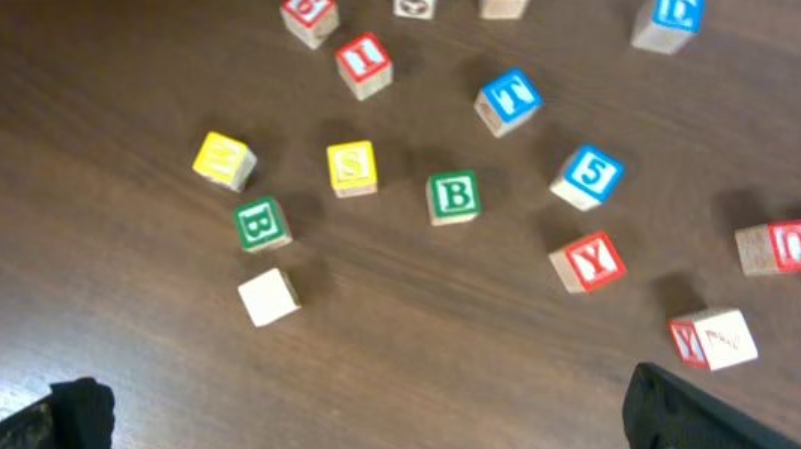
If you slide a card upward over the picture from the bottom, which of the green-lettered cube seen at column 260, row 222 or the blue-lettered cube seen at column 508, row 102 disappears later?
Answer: the blue-lettered cube
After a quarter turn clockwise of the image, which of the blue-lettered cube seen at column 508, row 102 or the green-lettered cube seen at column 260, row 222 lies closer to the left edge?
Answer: the green-lettered cube
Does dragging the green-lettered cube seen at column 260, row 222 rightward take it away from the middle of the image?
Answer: no
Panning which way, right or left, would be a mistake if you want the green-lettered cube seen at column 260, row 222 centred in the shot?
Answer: right
